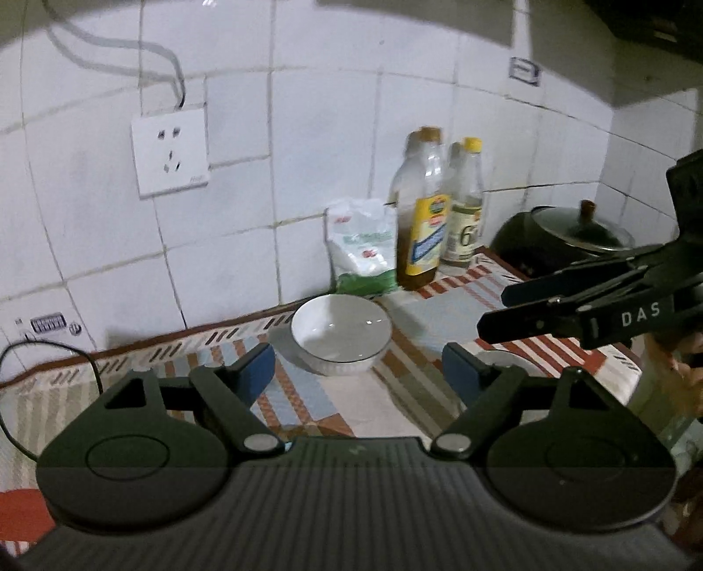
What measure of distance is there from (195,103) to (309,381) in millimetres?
345

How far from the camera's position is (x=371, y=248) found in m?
0.489

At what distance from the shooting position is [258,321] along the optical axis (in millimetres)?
452

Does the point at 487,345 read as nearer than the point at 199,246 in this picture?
No

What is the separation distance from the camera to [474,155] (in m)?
0.492

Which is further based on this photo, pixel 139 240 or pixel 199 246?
pixel 199 246

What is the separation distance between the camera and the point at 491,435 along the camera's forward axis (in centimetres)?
6.1

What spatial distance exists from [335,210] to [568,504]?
448mm

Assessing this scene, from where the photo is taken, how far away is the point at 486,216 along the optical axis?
661 mm

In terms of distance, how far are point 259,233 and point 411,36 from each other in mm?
356

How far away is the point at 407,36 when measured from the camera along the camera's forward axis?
37.2 centimetres

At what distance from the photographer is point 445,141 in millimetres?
503

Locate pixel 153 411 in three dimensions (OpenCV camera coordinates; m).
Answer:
(-0.049, 0.034, 0.063)

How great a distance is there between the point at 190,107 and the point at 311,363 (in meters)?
0.316

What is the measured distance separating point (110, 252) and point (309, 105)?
0.308 metres

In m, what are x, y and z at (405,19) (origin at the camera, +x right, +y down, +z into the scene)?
(0.071, -0.352, 0.356)

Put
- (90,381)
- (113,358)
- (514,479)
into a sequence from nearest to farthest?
(514,479)
(90,381)
(113,358)

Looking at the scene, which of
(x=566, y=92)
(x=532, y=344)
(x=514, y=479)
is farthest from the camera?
(x=566, y=92)

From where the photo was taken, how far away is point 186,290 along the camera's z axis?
402mm

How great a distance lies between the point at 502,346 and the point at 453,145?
33.7cm

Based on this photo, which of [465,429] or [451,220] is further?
[451,220]

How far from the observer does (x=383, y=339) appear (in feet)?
1.221

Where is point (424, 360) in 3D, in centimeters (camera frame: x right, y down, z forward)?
(8.9, 11.5, 40.7)
